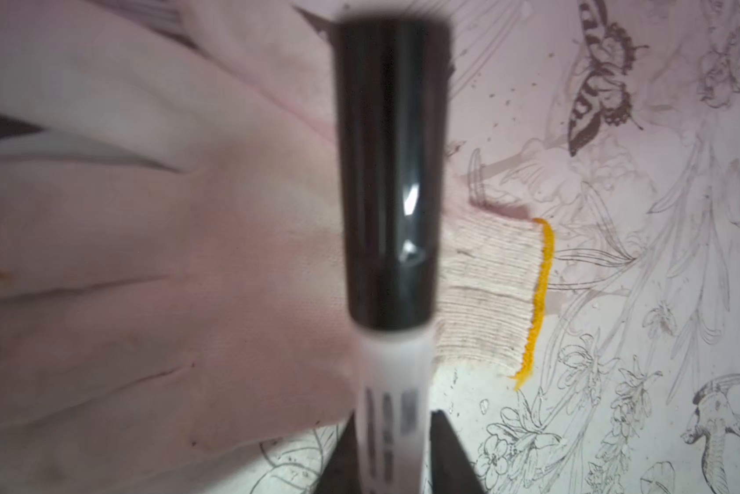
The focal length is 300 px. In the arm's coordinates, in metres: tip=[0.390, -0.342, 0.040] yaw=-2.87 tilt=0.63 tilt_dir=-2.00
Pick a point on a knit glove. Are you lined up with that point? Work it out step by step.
Knit glove: pixel (490, 283)
Spot straight below the gripper: (377, 397)
Gap right in the picture ≈ 0.047 m
Gap up in the picture ≈ 0.041 m
Picture right, in the arm's axes = (cos(yaw), sin(yaw)) = (cos(-2.87), sin(-2.87)) = (-0.963, -0.268)
Picture up, in the arm's axes = (-sin(yaw), cos(yaw)) = (0.268, -0.963)
Move = gap right × picture right + gap up × picture up = 0.047 × (-0.963, -0.268) + 0.041 × (0.268, -0.963) = (-0.034, -0.052) m
Goal = tip + move = (0.390, -0.342) + (-0.034, -0.052) = (0.356, -0.394) m
Distance to move = √((-0.034)² + (-0.052)²) = 0.062 m
Lined up (within 0.02 m)? 0.062 ≥ 0.02, so no
